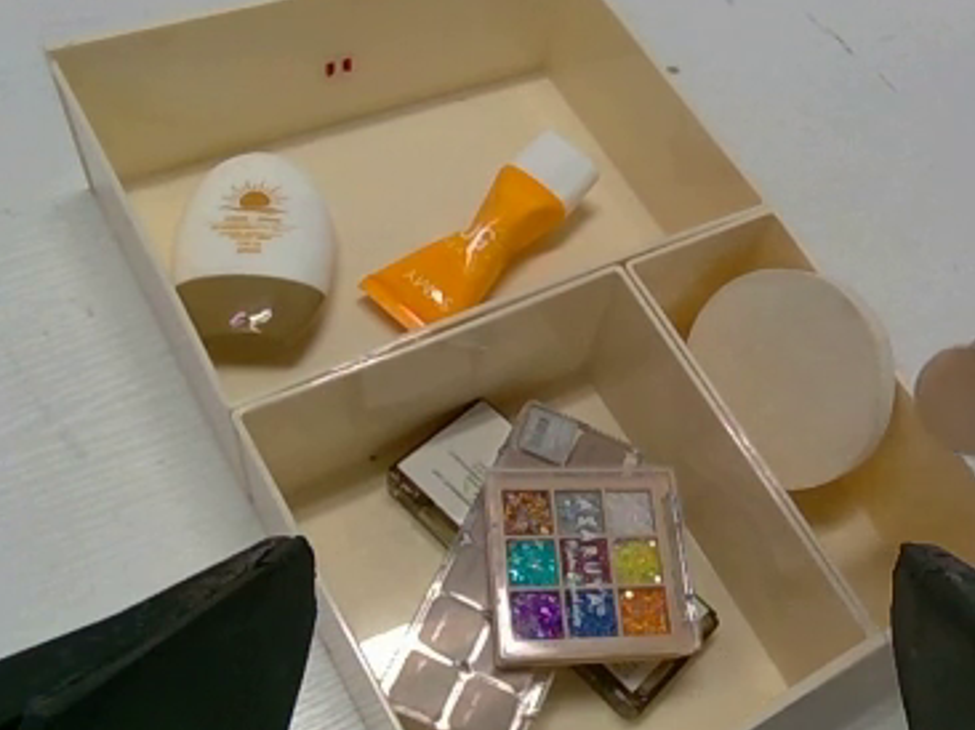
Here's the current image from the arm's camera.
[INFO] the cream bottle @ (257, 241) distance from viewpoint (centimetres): 40.9
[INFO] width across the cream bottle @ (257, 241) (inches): 2.4
